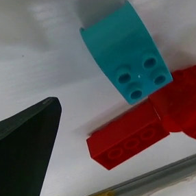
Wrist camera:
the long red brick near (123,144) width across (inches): 1.5
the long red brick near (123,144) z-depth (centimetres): 22.3
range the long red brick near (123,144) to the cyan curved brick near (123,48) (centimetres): 10.9
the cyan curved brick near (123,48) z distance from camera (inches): 5.5
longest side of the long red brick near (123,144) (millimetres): 62
